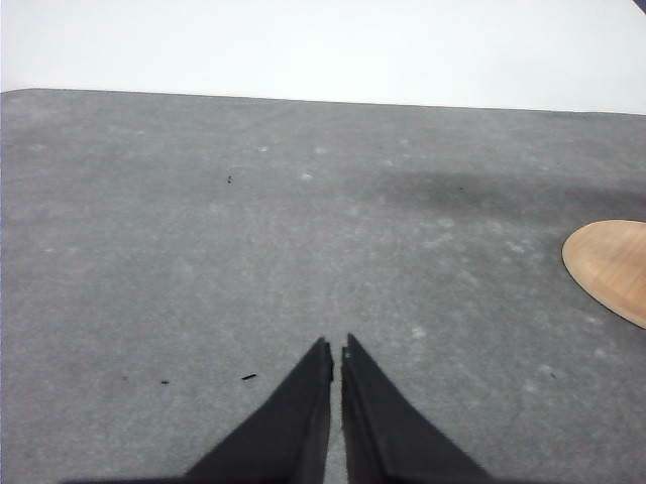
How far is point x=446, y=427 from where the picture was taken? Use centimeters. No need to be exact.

24

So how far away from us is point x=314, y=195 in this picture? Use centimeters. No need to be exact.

44

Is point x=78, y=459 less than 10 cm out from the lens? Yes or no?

no

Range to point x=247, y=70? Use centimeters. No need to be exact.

67

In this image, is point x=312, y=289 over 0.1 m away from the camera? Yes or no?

yes

